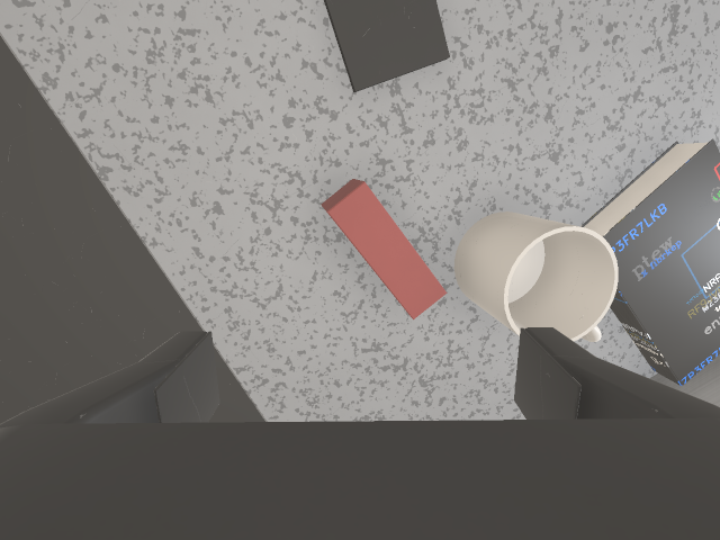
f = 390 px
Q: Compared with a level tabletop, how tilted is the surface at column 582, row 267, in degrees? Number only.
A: 90
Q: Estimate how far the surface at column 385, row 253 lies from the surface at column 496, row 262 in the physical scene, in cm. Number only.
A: 8
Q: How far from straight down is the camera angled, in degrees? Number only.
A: 18
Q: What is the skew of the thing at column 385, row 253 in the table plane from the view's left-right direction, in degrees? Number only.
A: 52
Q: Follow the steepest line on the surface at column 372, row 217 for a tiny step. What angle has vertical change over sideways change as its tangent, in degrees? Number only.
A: 0
